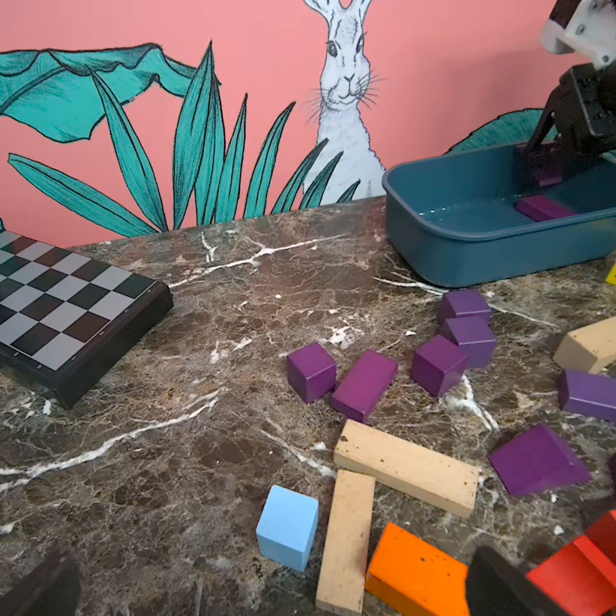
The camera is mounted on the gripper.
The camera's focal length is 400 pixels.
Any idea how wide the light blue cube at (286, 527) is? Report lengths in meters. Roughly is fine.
0.03 meters
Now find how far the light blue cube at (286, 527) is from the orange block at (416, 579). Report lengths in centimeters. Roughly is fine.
7 centimeters
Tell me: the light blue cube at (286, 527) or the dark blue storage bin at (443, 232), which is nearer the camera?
the light blue cube
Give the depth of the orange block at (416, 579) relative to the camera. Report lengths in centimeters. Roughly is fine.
20 centimeters
